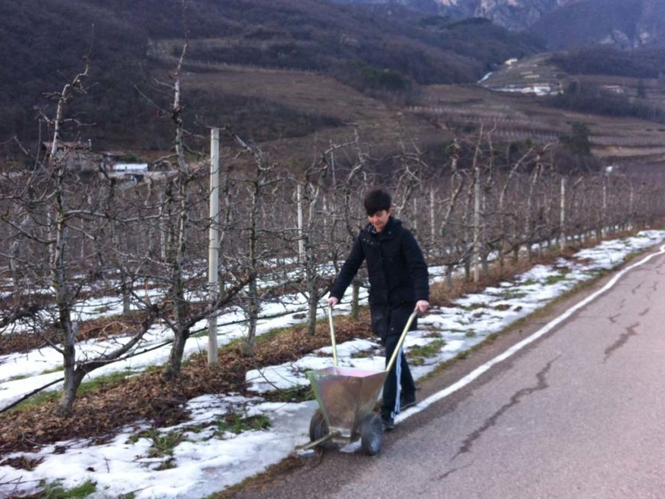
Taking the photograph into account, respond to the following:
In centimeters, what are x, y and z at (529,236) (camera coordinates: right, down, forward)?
(568, -36, 1982)

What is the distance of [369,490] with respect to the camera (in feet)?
14.4

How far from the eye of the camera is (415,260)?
5.54 meters

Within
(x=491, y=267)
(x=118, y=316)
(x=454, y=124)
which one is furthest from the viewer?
(x=454, y=124)

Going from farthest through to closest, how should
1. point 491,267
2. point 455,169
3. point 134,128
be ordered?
point 134,128
point 491,267
point 455,169

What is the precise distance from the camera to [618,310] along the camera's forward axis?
1232 centimetres

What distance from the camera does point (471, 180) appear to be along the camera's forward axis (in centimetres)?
1653

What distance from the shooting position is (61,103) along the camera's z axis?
219 inches

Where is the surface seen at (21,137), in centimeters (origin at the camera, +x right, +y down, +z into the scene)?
(-1096, -394, 2408)

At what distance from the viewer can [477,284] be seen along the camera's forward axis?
613 inches

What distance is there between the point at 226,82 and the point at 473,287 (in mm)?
62855

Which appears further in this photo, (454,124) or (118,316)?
(454,124)

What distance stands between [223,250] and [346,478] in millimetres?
4127

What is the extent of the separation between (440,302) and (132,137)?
2257cm

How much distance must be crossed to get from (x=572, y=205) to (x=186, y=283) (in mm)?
25122

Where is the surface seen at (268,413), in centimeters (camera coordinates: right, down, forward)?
(-57, 144, 598)

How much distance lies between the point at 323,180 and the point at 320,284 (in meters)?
1.53

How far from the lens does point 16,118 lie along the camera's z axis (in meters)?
26.2

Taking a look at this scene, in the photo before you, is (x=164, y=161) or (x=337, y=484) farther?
(x=164, y=161)

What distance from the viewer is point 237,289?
20.9 ft

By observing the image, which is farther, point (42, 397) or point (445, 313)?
point (445, 313)

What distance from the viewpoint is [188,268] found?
7.29m

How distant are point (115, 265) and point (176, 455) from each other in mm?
2254
